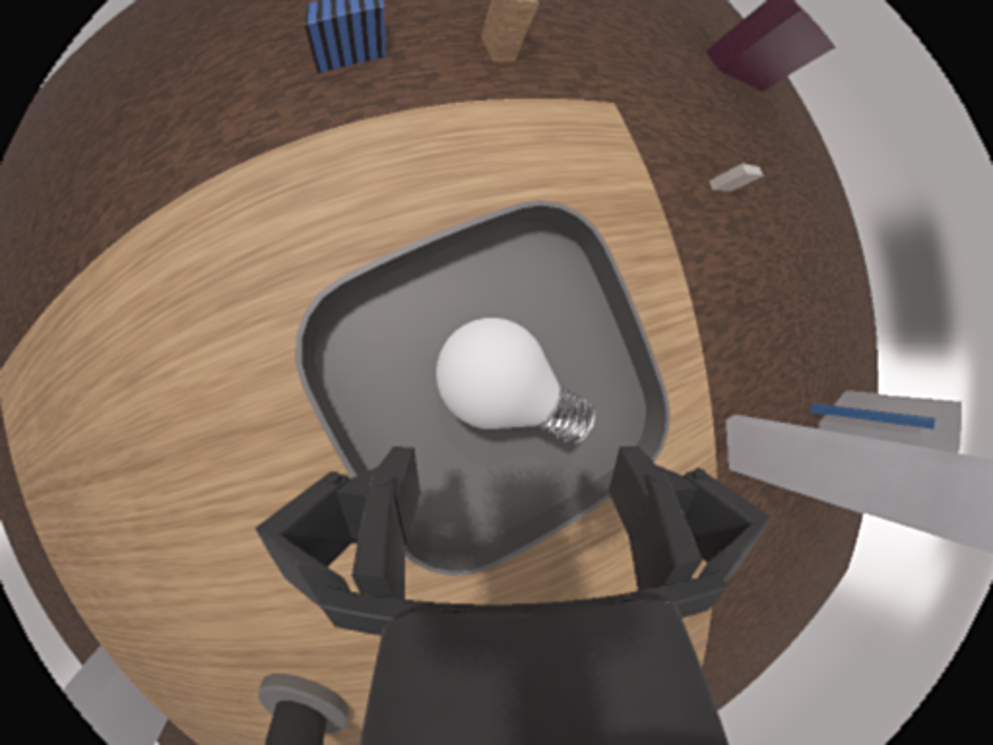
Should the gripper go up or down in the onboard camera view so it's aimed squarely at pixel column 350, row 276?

up

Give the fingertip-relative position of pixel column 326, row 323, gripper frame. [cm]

left by 10.4, then up by 3.6, then forward by 8.4

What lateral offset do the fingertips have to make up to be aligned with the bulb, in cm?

left by 0.2

